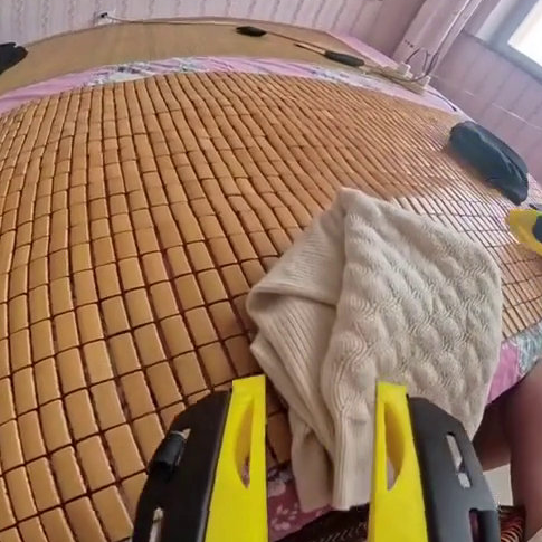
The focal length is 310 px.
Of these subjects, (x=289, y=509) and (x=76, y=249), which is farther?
(x=76, y=249)

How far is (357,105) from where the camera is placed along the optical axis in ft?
2.843

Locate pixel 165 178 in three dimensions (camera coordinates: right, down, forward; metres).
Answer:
(-0.156, -0.144, 0.469)

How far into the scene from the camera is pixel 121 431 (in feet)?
0.761

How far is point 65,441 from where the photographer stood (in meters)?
0.215

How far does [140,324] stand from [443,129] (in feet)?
3.719

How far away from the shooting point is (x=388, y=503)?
0.057m

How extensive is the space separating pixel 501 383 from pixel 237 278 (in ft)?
1.352

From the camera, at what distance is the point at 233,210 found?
0.445m

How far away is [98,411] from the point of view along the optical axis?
24.0cm

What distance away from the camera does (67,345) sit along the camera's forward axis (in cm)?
27.4

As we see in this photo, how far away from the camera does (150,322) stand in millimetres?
309

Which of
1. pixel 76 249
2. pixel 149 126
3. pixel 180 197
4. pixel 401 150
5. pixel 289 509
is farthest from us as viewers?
pixel 401 150

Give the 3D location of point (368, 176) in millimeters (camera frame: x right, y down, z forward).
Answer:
(176, -189, 590)

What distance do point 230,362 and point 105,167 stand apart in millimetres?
381

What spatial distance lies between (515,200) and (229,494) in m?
1.042

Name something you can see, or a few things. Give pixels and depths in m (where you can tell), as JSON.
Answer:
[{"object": "bamboo mat", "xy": [65, 256], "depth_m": 0.340}, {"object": "black garment", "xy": [490, 150], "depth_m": 0.766}, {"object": "white knitted sweater", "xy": [400, 301]}]

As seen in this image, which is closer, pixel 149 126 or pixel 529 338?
pixel 529 338
